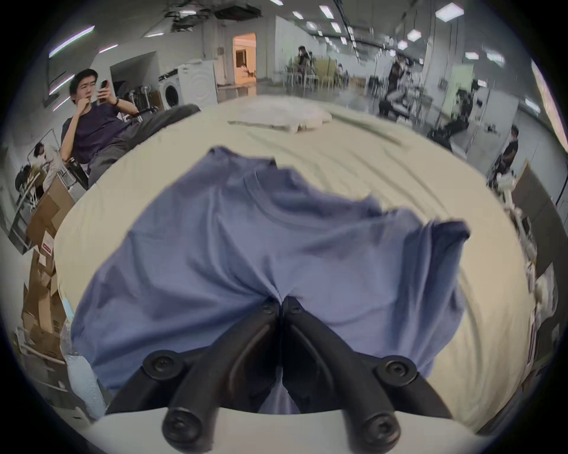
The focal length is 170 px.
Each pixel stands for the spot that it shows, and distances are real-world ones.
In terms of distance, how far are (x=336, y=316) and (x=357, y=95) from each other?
588.6cm

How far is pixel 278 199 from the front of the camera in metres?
0.20

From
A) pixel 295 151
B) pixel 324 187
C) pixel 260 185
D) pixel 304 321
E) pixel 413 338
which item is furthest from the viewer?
pixel 295 151

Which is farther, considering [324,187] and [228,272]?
[324,187]

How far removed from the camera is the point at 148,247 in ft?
0.49

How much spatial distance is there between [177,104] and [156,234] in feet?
7.53

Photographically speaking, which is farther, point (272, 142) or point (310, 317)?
point (272, 142)

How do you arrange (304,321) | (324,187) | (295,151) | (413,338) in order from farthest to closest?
1. (295,151)
2. (324,187)
3. (413,338)
4. (304,321)

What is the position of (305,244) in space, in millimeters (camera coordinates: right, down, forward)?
(21, 17, 172)

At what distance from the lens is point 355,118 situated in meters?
0.54

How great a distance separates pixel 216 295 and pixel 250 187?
0.456 feet

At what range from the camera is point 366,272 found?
0.520ft

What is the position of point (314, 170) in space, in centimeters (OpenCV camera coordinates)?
(5.1, -9.7, 27.2)

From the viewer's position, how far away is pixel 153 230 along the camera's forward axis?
165mm

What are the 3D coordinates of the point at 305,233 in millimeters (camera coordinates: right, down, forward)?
(23, 7, 183)

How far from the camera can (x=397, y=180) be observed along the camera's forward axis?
0.911 ft

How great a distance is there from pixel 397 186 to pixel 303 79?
5665 millimetres

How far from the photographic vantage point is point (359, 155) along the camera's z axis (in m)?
0.32

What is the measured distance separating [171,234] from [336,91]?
5.81 metres

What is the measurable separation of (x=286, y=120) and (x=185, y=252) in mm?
397

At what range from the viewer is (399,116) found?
2.35 metres

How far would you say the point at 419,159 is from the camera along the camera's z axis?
0.37 meters

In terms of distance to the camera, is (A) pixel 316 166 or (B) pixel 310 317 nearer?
(B) pixel 310 317
